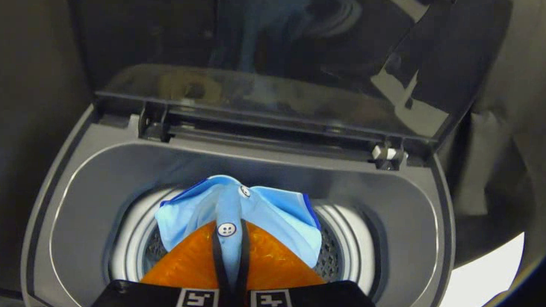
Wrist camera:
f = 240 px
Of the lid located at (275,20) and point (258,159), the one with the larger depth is point (258,159).
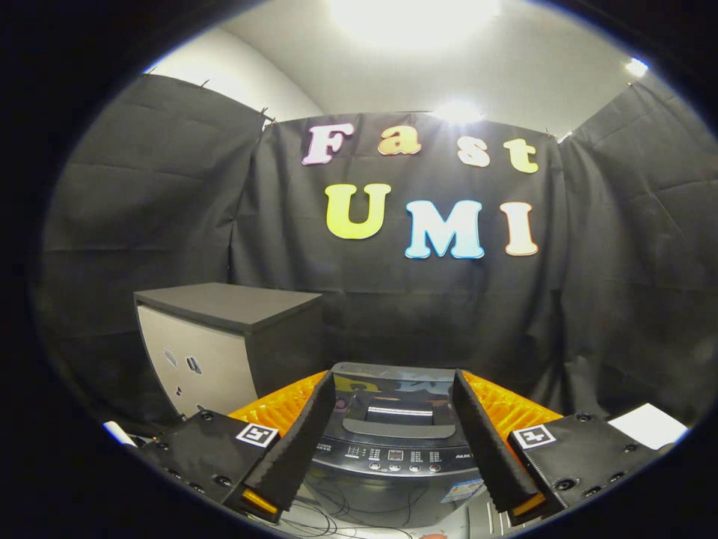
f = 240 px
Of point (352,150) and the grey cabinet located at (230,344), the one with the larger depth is point (352,150).
